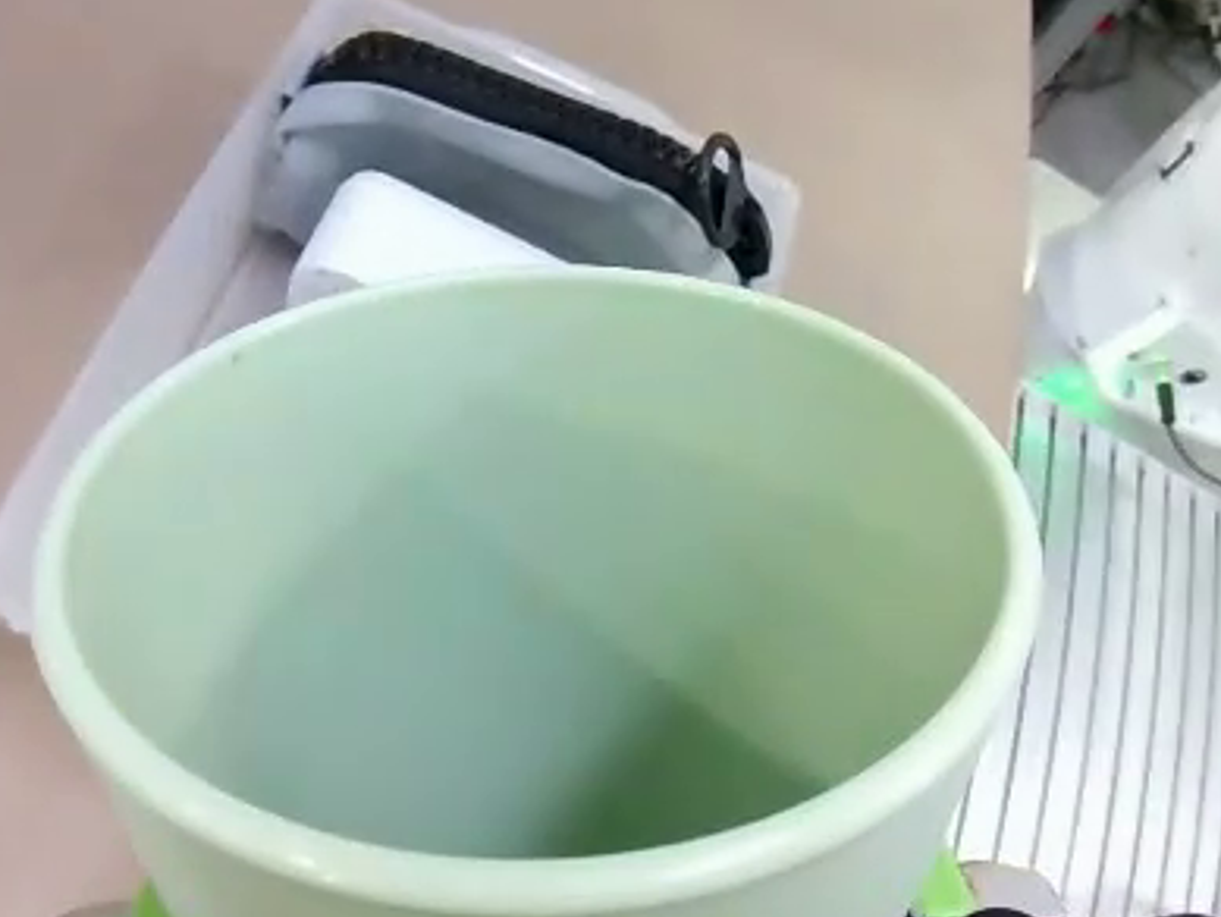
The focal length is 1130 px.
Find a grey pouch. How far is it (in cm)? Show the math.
Location: (579, 180)
Edge pixels: (273, 130), (741, 175)
Size in pixels = √((741 − 273)² + (175 − 130)²) = 470 px
Actual size ≈ 17.2 cm
Distance from the camera = focal length × actual size ÷ size in pixels = 1130 × 17.2 ÷ 470 = 41.4 cm
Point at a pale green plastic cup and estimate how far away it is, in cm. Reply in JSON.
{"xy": [532, 642], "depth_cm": 14.1}
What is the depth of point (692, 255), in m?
0.40
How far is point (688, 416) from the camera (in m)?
0.12
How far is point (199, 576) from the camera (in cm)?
11.1
